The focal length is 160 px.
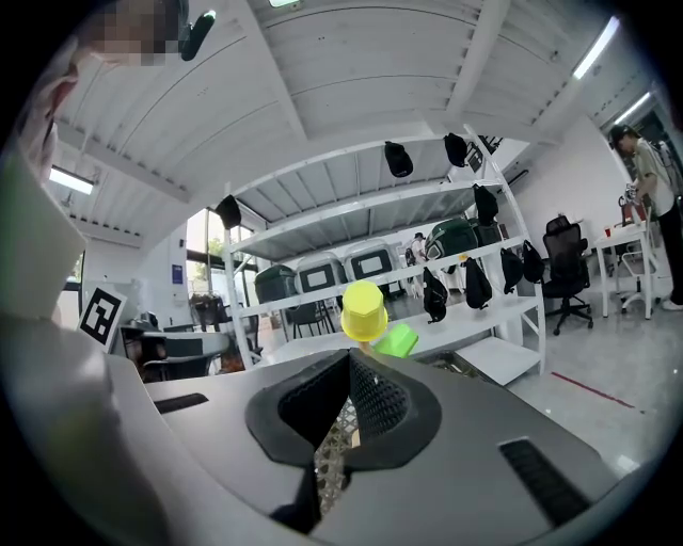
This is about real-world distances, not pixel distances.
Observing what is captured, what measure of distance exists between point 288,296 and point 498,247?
1.33 metres

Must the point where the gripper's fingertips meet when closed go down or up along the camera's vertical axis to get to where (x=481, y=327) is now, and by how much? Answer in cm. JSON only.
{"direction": "down", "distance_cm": 25.6}

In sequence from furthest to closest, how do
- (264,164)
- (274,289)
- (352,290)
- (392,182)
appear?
(264,164)
(392,182)
(274,289)
(352,290)

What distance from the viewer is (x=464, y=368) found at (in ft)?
1.34

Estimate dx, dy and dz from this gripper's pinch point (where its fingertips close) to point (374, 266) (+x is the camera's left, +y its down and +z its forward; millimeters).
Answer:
(-154, -86, 851)

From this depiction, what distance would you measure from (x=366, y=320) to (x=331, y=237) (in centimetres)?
117.6

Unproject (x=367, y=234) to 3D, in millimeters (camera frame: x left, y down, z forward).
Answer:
(-161, -336, 1416)

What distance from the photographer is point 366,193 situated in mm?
1477

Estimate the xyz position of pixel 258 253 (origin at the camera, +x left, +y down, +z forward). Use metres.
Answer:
(0.717, -0.145, 1.170)

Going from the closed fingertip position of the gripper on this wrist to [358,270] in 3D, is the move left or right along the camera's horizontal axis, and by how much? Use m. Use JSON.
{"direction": "right", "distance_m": 0.058}

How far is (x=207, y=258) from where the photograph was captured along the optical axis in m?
3.70

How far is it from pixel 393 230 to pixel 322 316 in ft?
5.37

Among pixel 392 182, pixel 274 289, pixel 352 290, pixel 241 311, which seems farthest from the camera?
pixel 392 182

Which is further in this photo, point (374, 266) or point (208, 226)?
point (208, 226)

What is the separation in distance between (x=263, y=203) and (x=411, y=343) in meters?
1.43

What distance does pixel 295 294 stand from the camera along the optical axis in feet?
3.44

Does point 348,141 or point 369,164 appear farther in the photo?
point 348,141

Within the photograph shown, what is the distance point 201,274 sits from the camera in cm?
341.1

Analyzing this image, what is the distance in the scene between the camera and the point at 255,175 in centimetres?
164.2

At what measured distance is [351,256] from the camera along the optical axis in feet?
3.20

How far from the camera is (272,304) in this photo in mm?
839

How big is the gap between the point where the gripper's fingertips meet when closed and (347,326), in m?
0.11

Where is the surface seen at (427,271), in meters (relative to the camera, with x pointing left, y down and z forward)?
(-0.379, -0.001, 0.742)

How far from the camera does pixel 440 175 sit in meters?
1.34

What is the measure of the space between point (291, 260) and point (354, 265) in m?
0.79

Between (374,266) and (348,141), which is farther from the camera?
(348,141)

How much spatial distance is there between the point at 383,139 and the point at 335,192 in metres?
1.01
